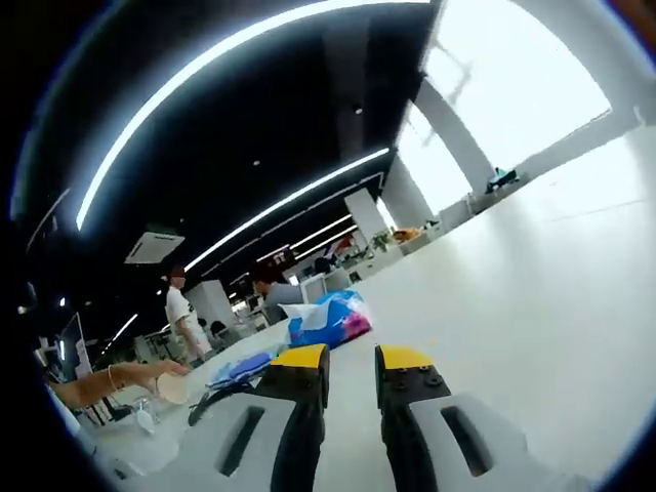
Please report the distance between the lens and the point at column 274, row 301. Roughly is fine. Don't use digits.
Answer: One hundred fifty-eight centimetres.
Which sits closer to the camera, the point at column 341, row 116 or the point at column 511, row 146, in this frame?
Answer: The point at column 511, row 146.
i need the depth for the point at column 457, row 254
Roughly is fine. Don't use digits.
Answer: Forty-seven centimetres.
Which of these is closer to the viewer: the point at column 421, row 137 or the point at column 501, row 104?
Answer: The point at column 501, row 104.
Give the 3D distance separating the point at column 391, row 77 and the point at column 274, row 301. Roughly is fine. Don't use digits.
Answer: Three hundred nine centimetres.
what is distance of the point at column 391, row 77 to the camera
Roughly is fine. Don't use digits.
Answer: Two hundred twenty-six centimetres.
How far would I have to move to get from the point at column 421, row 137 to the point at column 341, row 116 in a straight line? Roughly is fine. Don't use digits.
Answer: One hundred forty-five centimetres.
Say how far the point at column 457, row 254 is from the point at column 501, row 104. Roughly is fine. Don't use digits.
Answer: Two hundred five centimetres.
